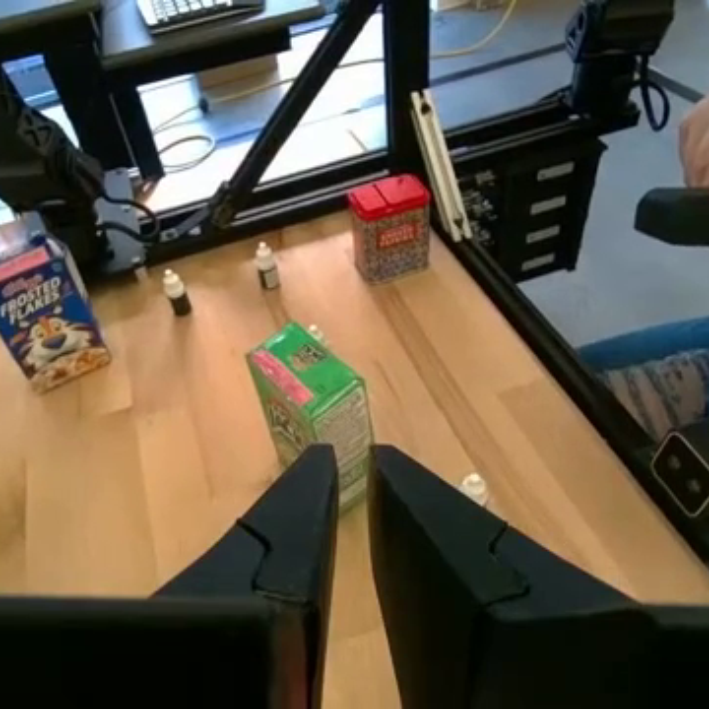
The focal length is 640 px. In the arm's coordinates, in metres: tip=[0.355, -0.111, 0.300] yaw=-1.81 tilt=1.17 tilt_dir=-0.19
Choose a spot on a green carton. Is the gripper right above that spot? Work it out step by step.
Green carton: pixel (308, 394)
Going straight down, the gripper lands: below the image
Offset right in the image ≈ -0.022 m
Offset up in the image ≈ 0.188 m
Image right, in the arm's axes = (cos(yaw), sin(yaw)) = (cos(-1.81), sin(-1.81)) = (-0.237, -0.972)
Image up, in the arm's axes = (-sin(yaw), cos(yaw)) = (0.972, -0.237)
Move = offset right * image right + offset up * image up = -0.022 * (-0.237, -0.972) + 0.188 * (0.972, -0.237) = (0.188, -0.023) m
Goal = tip + move = (0.355, -0.111) + (0.188, -0.023) = (0.543, -0.134) m
Length of the move = sqrt(0.188^2 + (-0.023)^2) = 0.189 m
Lined up (within 0.02 m)? 0.189 >= 0.02, so no
